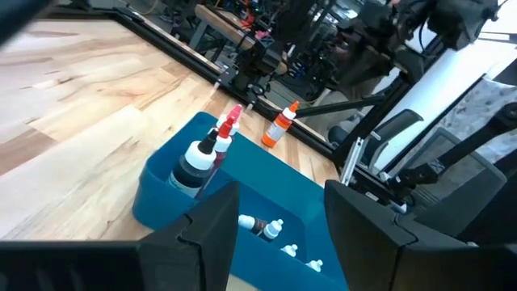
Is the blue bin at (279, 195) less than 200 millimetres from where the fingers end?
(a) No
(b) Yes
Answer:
(a)
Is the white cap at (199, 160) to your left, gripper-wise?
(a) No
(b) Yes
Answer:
(b)
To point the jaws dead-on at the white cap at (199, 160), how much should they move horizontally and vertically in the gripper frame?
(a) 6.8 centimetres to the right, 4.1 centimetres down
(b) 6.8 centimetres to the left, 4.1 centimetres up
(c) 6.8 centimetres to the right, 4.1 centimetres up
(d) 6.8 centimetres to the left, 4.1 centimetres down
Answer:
(d)
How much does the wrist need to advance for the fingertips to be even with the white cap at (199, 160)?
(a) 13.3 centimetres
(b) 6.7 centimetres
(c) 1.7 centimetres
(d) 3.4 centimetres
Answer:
(a)
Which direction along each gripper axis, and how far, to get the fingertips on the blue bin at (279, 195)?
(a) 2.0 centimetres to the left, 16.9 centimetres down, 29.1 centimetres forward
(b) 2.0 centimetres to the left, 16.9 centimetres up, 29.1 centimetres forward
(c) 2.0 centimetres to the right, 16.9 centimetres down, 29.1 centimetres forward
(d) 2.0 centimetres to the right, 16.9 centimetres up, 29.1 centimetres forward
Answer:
(c)
